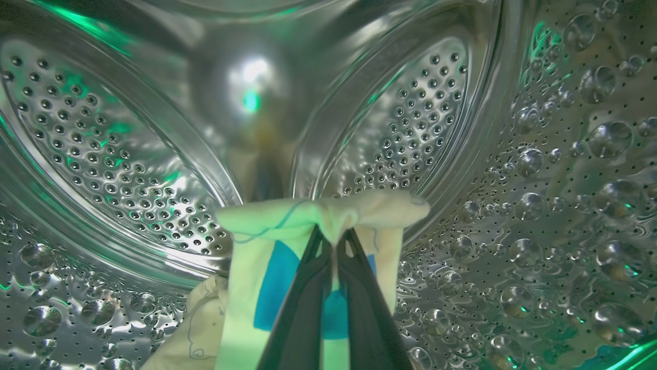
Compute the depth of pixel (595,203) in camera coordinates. Pixel (595,203) sits 161 mm from the camera.
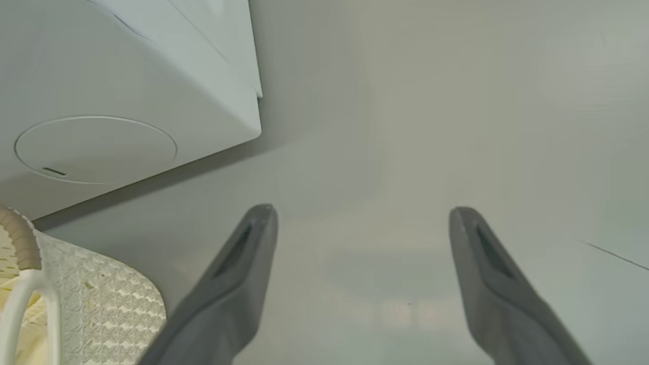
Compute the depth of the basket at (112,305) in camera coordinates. The basket at (112,305) sits 308 mm from the camera.
